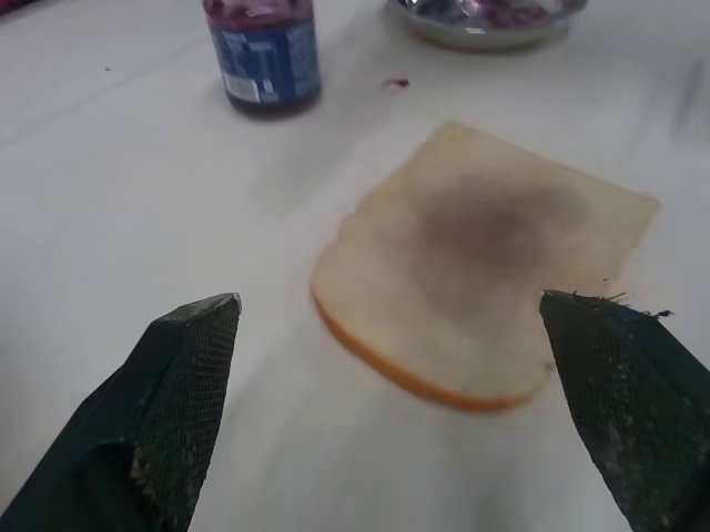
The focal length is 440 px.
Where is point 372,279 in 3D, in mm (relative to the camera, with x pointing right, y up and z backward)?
(7, -3, -175)

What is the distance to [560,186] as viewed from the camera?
0.203 m

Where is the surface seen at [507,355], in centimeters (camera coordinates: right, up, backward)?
(5.5, -3.0, -15.7)

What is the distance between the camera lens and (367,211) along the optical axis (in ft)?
0.648

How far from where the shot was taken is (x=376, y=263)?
0.180 metres

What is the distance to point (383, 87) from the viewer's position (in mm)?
280

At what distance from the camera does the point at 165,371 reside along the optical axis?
0.066m

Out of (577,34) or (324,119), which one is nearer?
(324,119)

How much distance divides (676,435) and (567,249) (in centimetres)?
13.3

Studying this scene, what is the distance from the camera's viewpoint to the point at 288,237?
0.204 metres

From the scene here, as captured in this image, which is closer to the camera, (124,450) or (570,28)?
(124,450)

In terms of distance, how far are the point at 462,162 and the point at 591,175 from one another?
0.069 meters

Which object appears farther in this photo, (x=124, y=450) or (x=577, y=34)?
(x=577, y=34)

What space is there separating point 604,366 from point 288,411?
0.107m

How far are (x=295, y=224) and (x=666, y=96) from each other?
23.6 centimetres

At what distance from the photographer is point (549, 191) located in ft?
0.659

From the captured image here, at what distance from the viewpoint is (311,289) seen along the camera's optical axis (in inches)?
7.31

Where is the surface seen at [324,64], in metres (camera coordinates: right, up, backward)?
(-0.019, 0.141, -0.299)

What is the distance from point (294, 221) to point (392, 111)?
103 millimetres

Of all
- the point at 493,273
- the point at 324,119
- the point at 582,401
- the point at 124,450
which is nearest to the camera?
the point at 124,450

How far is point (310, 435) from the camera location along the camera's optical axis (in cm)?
15.0

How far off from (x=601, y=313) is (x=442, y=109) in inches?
8.37

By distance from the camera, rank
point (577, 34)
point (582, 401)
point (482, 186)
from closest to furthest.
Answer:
point (582, 401), point (482, 186), point (577, 34)
